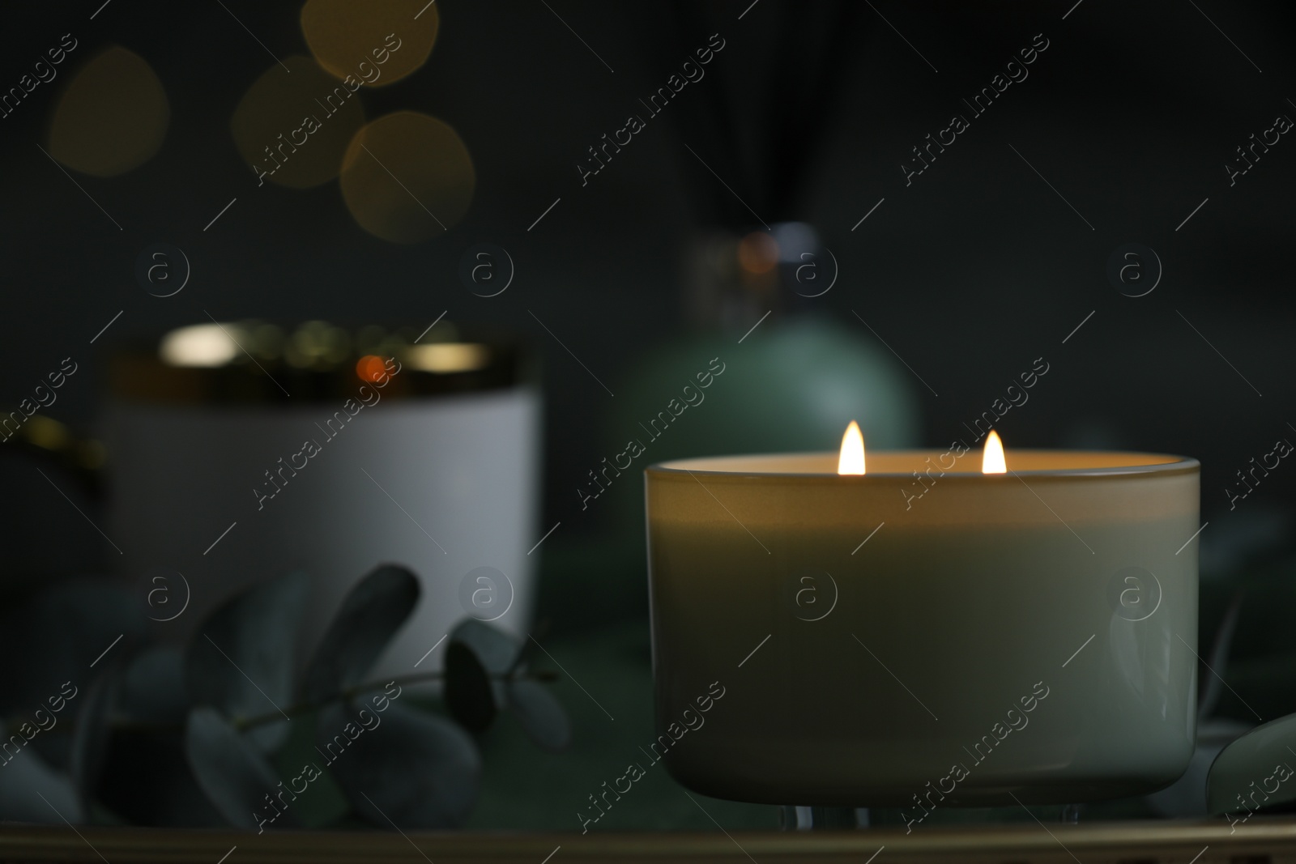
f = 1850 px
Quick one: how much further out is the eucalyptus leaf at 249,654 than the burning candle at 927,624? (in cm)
6.1 cm.
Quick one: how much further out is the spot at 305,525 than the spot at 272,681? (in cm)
9.5 cm.
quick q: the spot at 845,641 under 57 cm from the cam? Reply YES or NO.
YES.
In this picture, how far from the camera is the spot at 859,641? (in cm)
33.7 cm.
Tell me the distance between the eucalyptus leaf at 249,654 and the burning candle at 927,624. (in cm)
15.0 cm.
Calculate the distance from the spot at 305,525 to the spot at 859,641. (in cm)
20.6 cm.
